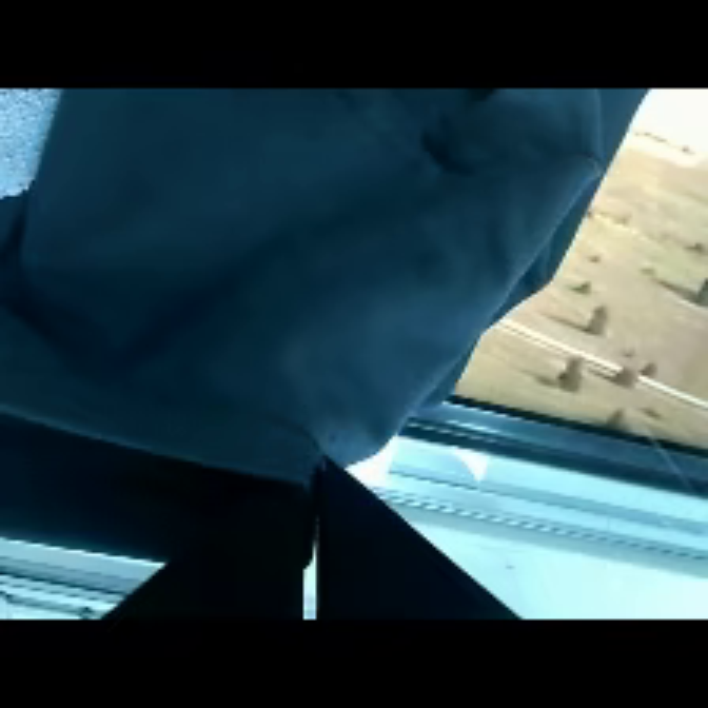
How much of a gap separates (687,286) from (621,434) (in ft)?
0.27

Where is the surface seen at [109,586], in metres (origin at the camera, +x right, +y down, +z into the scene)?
(-0.113, 0.111, 0.413)

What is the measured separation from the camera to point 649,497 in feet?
1.26

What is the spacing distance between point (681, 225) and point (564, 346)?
0.07 m

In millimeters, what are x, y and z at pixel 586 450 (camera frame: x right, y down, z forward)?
(144, 30, 373)

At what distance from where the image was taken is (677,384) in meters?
0.35

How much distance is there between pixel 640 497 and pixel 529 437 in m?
0.07

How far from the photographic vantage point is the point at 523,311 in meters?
0.34

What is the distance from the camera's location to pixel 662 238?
1.051 ft

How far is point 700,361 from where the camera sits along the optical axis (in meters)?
0.35

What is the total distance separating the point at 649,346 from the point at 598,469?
71mm

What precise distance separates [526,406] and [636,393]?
53mm

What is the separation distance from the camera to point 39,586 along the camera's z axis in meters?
0.41

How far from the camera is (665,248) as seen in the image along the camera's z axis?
12.69 inches

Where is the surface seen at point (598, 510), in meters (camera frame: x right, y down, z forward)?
(0.157, 0.063, 0.390)

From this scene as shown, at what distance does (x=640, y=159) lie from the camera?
30.4cm

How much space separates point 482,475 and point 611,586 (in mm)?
107

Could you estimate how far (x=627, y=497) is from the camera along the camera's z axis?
15.19 inches
